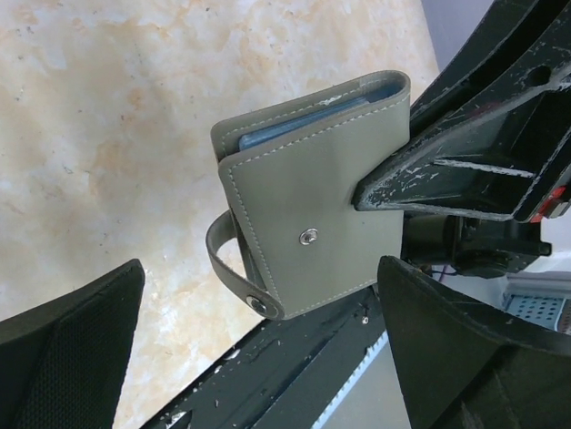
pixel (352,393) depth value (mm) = 419
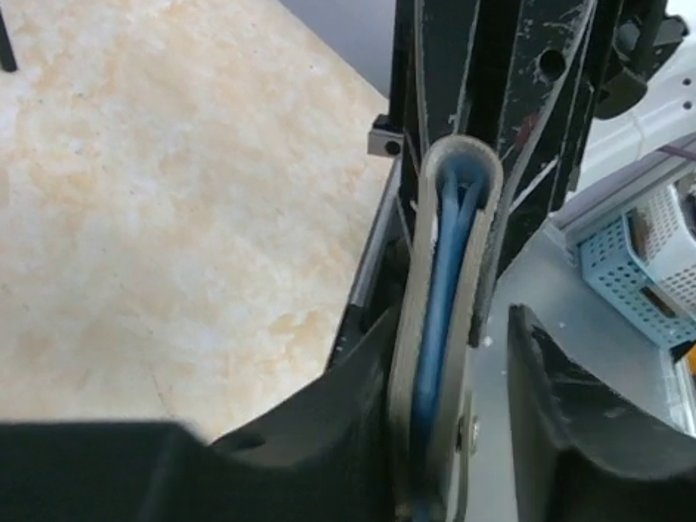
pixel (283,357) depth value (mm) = 471
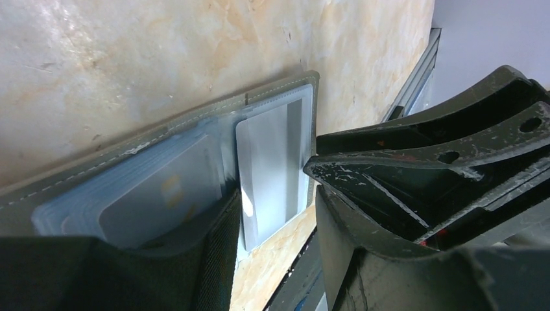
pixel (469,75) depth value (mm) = 519
